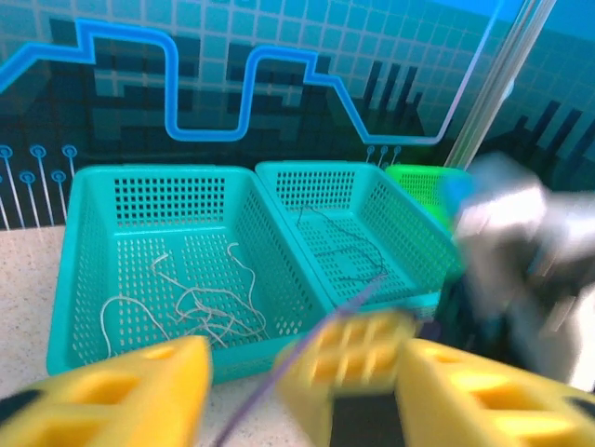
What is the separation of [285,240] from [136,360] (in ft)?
1.300

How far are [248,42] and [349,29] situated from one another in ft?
0.557

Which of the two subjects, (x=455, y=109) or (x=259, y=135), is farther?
(x=455, y=109)

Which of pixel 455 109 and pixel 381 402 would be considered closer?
pixel 381 402

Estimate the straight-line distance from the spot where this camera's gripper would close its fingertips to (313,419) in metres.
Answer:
0.060

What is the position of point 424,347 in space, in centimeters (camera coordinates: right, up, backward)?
(2.9, -2.8, -8.2)

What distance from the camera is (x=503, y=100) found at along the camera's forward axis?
2.524 feet

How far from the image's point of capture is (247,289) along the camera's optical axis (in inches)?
20.62

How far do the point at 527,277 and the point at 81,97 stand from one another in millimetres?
536

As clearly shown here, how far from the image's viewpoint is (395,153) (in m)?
0.791

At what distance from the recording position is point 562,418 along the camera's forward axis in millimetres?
58

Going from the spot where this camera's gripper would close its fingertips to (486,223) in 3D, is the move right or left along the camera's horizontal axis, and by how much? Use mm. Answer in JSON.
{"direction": "right", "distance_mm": 56}

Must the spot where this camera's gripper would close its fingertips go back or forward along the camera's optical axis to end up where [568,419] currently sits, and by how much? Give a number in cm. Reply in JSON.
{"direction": "back", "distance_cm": 3.6}

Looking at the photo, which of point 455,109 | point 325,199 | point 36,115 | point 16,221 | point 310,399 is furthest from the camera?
point 455,109

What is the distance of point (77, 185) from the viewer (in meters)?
0.472

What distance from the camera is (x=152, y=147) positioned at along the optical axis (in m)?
0.551

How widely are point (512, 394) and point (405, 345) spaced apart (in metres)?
0.025

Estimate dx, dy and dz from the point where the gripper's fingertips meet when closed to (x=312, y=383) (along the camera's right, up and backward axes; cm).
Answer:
(0.5, -3.0, -5.1)

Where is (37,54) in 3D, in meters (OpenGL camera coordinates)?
(-0.309, 0.200, -0.425)

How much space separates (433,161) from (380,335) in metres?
0.788

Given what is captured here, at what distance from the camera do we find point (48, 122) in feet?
1.544

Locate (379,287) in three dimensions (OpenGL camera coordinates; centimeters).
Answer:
(13.4, -10.4, -58.7)

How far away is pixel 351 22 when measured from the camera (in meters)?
0.573

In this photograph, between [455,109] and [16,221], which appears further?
[455,109]

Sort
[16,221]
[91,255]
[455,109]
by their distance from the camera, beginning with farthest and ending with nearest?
[455,109]
[16,221]
[91,255]

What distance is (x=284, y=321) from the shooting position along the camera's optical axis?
0.451 m

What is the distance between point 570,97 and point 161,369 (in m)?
0.841
